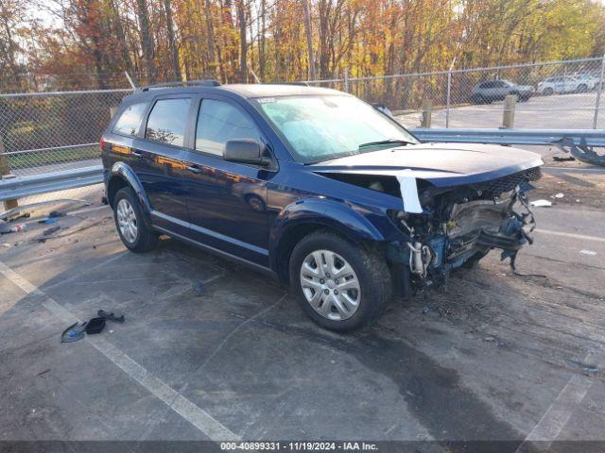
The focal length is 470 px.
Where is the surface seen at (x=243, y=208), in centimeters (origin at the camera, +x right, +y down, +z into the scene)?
(-51, -16, 403)

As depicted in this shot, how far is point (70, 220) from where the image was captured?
24.8 ft

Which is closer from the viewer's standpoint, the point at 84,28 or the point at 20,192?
the point at 20,192

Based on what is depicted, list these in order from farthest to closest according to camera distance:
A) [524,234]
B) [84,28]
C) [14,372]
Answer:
[84,28] → [524,234] → [14,372]

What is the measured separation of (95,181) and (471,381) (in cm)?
753

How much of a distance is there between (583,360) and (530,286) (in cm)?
121

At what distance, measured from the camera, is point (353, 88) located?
54.4 ft

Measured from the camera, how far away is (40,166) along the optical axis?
11.8m

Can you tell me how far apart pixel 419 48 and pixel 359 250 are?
101ft

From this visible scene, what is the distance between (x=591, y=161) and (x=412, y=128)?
151 inches

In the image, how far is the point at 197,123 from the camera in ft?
14.7

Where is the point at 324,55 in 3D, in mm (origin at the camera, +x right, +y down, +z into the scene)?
(1367, -10558, 28844)

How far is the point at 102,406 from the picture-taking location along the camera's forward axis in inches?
116

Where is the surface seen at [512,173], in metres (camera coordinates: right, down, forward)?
(1.50, -0.38, 3.34)

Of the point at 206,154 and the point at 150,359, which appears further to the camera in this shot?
the point at 206,154

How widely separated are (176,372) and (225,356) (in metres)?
0.36

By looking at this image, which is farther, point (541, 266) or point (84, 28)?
point (84, 28)

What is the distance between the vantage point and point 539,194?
24.5 ft

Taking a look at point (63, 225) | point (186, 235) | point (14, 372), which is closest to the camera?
point (14, 372)

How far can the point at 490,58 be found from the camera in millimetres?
35031

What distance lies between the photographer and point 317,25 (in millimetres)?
28172

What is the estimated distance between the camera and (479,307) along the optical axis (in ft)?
13.0

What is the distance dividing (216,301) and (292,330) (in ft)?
3.10
